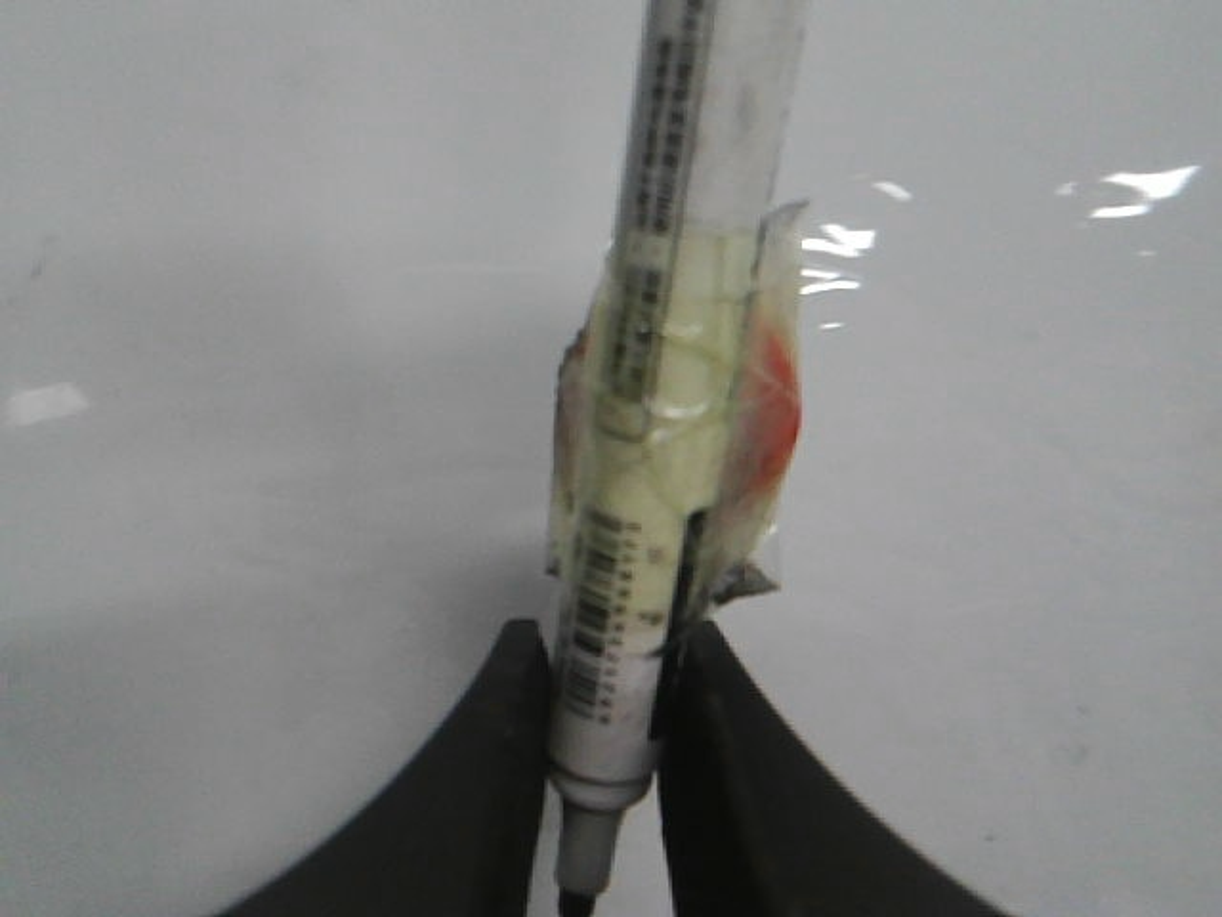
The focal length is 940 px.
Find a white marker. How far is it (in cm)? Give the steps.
Position in the image: (652, 377)
Edges: (557, 443), (730, 463)
Apparent span = sqrt((730 - 557)^2 + (463 - 443)^2) = 174 px
True span ≈ 1.7 cm
Distance from the camera = focal length * true span / apparent span = 940 * 1.7 / 174 = 9.2 cm
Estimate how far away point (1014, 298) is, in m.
0.18
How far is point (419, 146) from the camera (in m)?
0.16
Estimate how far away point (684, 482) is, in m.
0.09
